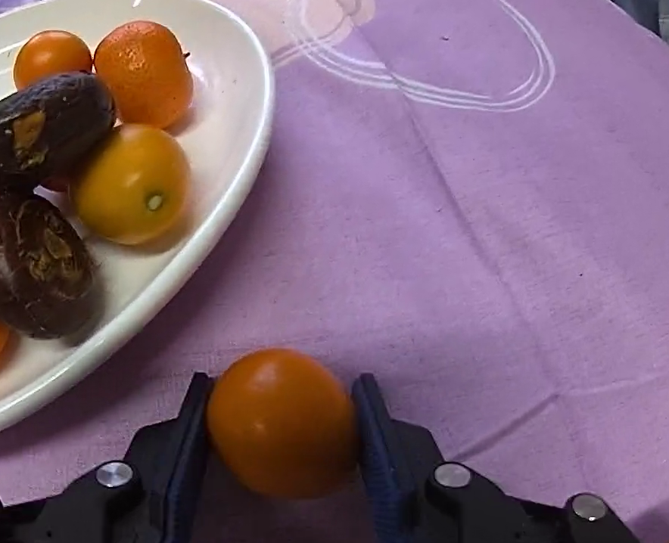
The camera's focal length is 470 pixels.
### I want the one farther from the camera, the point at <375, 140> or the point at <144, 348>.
the point at <375, 140>

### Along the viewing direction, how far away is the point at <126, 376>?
roughly 122 mm

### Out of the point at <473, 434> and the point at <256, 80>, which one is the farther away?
the point at <256, 80>

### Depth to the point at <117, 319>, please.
roughly 94 mm

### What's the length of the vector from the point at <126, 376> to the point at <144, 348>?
roughly 10 mm

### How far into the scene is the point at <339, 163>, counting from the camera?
roughly 171 mm

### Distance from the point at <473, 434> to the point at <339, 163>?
roughly 106 mm

